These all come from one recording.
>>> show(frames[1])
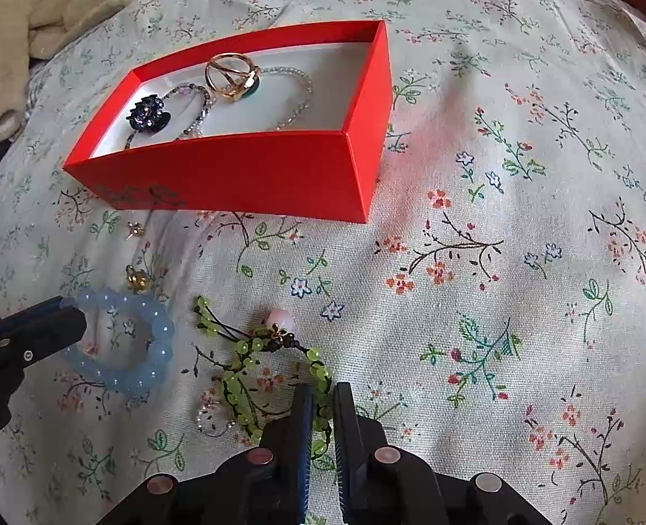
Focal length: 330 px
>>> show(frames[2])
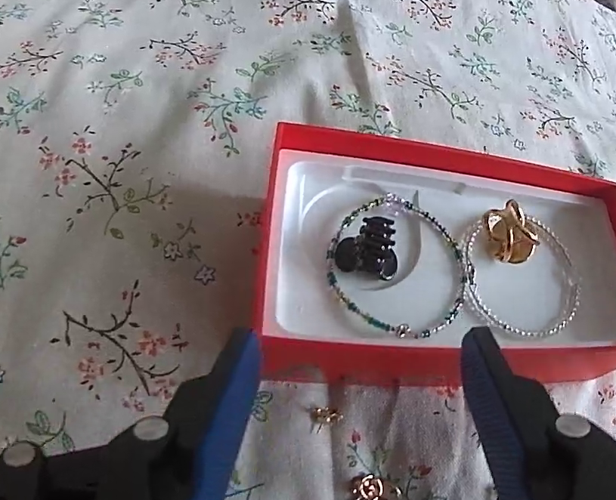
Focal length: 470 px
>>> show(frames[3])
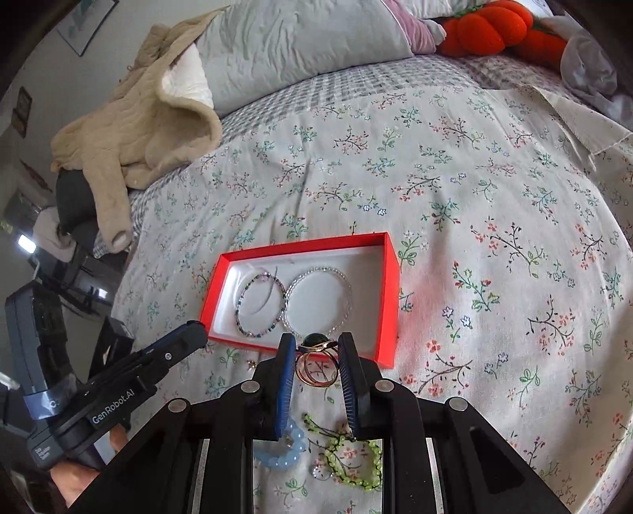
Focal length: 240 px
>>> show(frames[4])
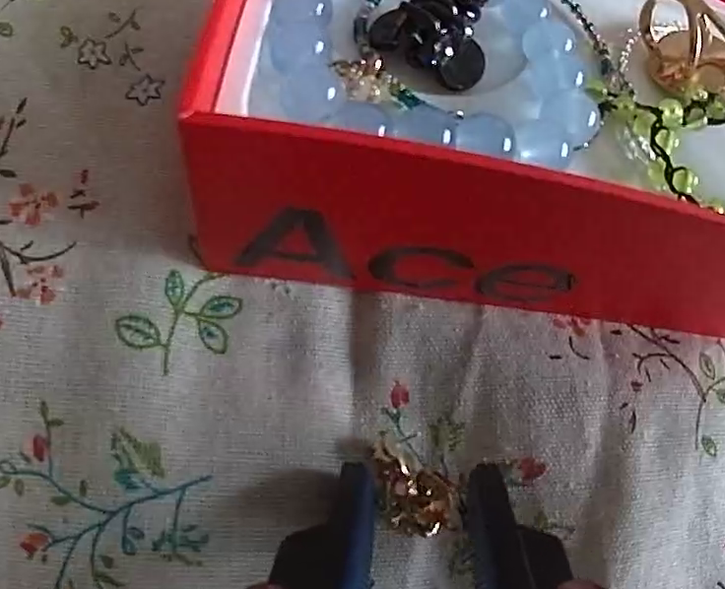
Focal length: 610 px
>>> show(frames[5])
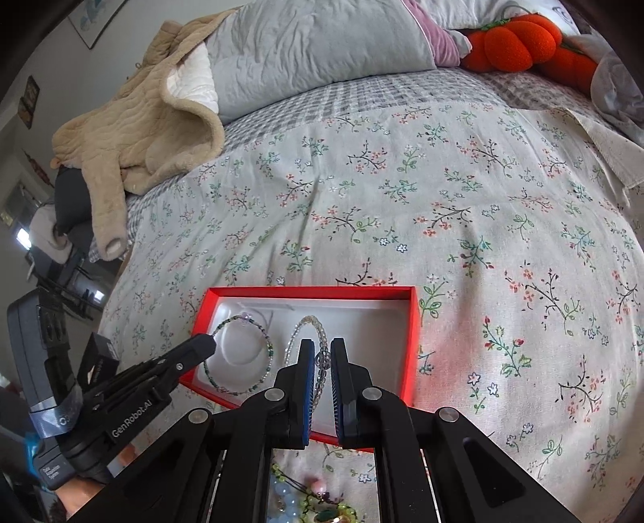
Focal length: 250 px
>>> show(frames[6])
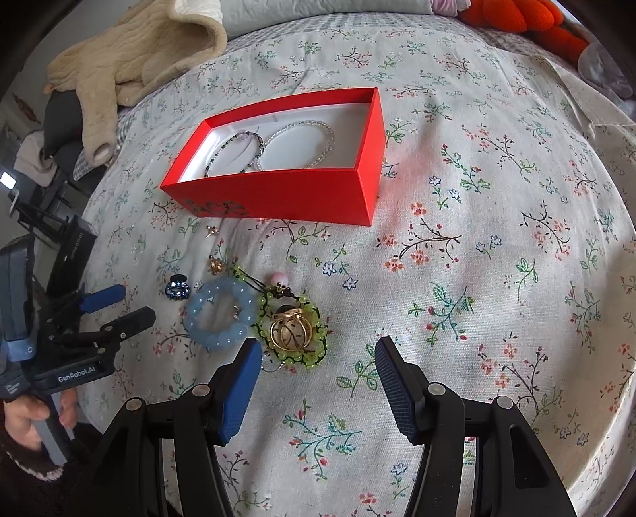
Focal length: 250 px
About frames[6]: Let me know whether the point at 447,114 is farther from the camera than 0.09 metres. Yes.
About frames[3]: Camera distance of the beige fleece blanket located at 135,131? 0.613 metres.
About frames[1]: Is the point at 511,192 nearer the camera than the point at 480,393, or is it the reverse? The point at 480,393.
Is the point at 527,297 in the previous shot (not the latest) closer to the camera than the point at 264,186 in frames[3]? Yes.
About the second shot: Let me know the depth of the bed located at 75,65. 0.247 metres.
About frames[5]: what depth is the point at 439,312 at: 0.179 metres.
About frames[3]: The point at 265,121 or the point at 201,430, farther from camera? The point at 265,121.
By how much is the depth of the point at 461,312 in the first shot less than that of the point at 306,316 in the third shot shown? 0.068 metres.
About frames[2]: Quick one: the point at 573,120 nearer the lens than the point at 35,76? No.
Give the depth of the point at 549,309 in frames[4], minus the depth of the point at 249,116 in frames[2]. -0.106 metres.
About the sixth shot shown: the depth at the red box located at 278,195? 0.155 metres.
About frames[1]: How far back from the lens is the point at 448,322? 0.128 metres.
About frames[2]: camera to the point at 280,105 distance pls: 0.256 metres.
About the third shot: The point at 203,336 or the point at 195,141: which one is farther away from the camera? The point at 195,141.
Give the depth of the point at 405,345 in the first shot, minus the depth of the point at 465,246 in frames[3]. -0.067 metres.
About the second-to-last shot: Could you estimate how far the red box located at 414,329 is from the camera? 0.127 metres.
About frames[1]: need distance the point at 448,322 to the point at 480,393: 0.033 metres.
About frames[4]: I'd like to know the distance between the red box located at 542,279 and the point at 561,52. 0.050 metres.
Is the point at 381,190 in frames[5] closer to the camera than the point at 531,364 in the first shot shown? No.
